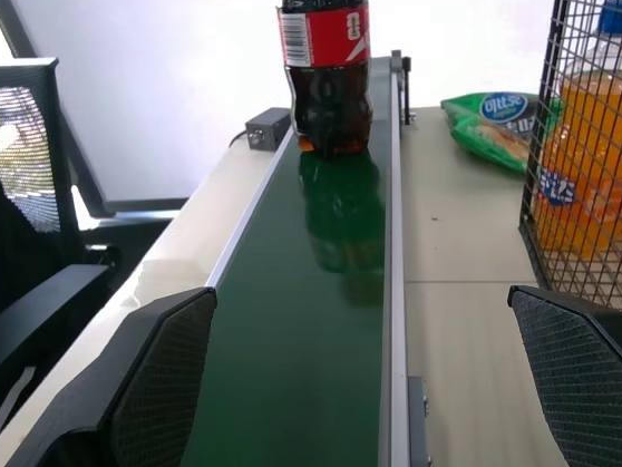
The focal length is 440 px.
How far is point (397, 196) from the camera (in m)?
0.28
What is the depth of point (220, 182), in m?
0.50
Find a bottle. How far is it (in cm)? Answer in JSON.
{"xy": [321, 20], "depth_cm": 27.2}
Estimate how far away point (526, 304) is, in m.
0.10
